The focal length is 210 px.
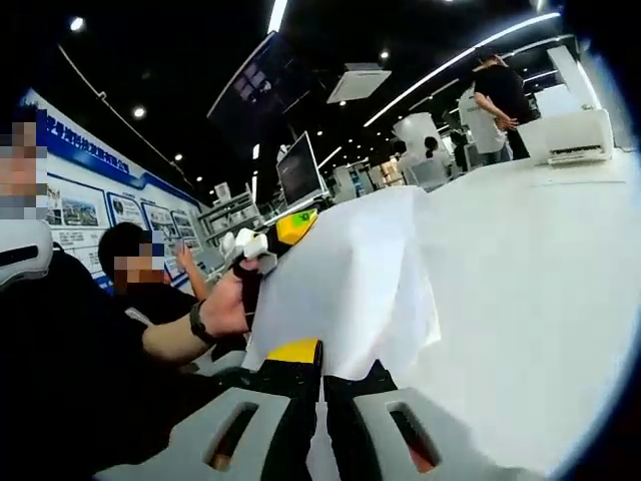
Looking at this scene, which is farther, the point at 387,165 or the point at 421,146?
the point at 421,146

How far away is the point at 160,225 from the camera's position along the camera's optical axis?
2276 mm

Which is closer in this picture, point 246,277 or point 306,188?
point 246,277

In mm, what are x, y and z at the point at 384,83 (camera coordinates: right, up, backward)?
(1265, 3224, -3210)

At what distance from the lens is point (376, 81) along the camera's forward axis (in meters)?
2.637

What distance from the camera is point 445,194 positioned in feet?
1.920

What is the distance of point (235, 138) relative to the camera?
34.36 inches

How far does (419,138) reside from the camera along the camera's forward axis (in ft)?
16.905

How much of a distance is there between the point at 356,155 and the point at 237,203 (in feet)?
10.359

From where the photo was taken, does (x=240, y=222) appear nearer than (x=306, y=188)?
No

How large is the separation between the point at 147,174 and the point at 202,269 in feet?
6.264

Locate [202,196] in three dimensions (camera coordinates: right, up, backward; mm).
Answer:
(-3288, 1304, -5112)

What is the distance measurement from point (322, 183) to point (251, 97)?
0.510 m

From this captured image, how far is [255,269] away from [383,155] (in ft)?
16.556

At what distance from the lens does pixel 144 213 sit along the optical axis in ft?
6.164

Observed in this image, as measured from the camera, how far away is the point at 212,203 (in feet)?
17.671

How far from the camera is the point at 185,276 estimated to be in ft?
8.281
